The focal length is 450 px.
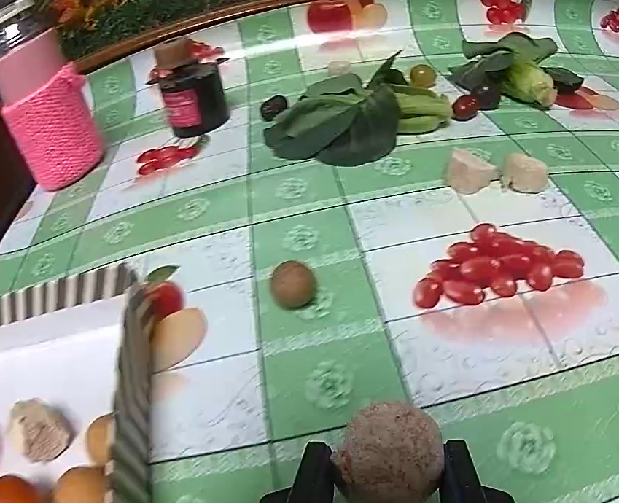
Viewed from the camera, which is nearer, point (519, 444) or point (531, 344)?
point (519, 444)

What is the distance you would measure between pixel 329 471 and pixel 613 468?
0.116m

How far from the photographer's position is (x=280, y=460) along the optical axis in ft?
0.524

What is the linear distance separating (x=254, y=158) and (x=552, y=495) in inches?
11.55

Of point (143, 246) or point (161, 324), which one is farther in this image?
point (143, 246)

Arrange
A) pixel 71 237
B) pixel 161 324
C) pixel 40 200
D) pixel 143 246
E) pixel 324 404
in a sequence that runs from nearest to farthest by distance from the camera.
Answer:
1. pixel 324 404
2. pixel 161 324
3. pixel 143 246
4. pixel 71 237
5. pixel 40 200

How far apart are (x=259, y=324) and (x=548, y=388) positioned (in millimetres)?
135

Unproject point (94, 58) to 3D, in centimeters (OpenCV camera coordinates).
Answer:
(-56.7, -51.7, 99.8)

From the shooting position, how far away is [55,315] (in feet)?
0.704

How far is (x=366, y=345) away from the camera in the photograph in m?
0.193

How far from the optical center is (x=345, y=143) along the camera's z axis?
1.010 feet

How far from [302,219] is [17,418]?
0.620 ft

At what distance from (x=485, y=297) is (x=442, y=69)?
0.323 m

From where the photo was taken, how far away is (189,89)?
36.6 centimetres

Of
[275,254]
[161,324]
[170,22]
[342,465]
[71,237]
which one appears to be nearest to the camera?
[342,465]

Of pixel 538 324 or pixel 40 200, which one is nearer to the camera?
pixel 538 324

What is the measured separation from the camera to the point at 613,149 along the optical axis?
29.2 centimetres

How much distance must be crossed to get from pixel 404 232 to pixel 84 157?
311 mm

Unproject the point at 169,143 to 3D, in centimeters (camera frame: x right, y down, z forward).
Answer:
(-13.0, -10.2, 39.5)

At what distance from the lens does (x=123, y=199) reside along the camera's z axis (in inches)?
13.19

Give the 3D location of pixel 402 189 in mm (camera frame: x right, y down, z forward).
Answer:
(57, -40, 276)

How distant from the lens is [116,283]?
212mm

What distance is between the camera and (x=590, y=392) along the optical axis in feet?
0.504
